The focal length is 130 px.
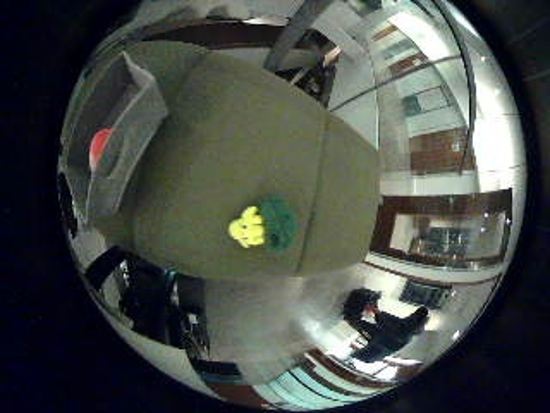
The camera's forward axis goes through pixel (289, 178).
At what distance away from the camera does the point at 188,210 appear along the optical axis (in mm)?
261

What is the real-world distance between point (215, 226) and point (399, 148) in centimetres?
227.3

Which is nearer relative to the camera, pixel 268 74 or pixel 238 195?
pixel 238 195

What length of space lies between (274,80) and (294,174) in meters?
0.361

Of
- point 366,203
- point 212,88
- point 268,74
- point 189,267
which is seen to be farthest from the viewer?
point 366,203

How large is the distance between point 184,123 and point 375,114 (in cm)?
282.6

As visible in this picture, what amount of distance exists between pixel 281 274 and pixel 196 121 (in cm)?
54.8

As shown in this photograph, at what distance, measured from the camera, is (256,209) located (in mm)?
304

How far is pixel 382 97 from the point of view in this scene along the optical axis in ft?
6.569

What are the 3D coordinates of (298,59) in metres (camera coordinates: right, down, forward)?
(0.260, -4.310, 3.727)

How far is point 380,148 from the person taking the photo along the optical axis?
5.959 feet

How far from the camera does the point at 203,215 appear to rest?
28.0 centimetres

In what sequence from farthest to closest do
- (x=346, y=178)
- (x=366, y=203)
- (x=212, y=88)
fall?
(x=366, y=203) > (x=346, y=178) > (x=212, y=88)

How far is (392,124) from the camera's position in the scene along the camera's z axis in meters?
1.713

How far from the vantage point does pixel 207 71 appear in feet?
0.941

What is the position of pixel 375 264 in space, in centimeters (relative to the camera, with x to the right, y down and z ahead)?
(96.6, 101.8, 110.3)

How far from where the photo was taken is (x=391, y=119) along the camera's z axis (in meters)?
1.760

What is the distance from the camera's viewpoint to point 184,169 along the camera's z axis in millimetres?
263

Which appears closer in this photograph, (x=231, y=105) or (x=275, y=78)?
(x=231, y=105)

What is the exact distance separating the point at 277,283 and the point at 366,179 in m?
0.986

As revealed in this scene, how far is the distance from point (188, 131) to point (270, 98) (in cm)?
27.9

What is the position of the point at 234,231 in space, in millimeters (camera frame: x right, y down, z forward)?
(-135, 134, 276)

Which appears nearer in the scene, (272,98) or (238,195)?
(238,195)
